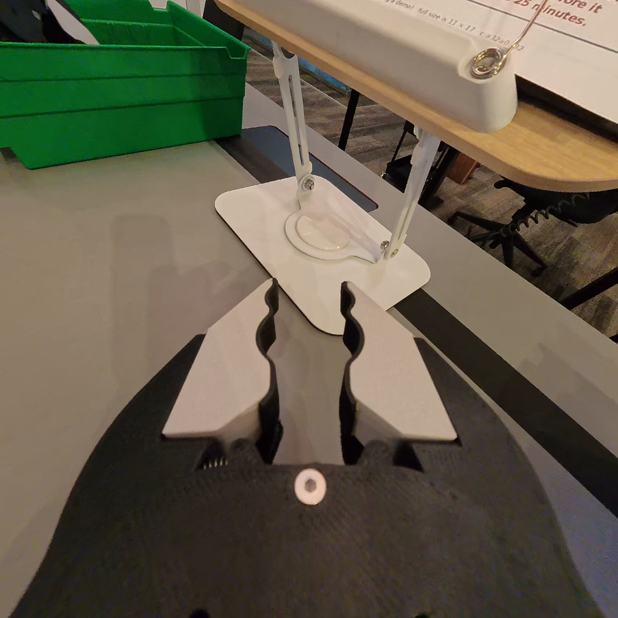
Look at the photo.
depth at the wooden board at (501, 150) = 4 in
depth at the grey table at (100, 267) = 9 in
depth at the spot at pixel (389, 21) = 4 in
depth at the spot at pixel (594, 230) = 87 in
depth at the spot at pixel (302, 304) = 9 in
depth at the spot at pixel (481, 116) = 4 in
